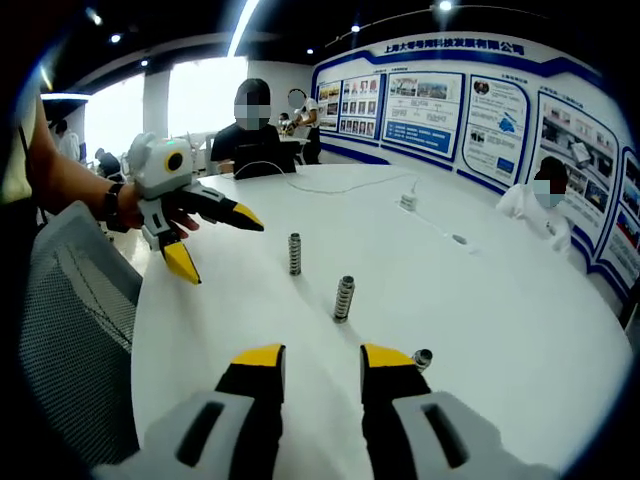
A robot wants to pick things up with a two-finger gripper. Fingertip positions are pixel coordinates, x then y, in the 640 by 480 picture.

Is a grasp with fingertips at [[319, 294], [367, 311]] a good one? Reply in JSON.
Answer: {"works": true}

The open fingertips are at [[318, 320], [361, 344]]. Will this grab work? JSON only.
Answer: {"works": false, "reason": "misses"}

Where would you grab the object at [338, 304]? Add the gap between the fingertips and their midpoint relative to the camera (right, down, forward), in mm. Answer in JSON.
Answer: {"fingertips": [[316, 291], [371, 312]], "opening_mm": 60, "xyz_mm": [20, 55, 206]}

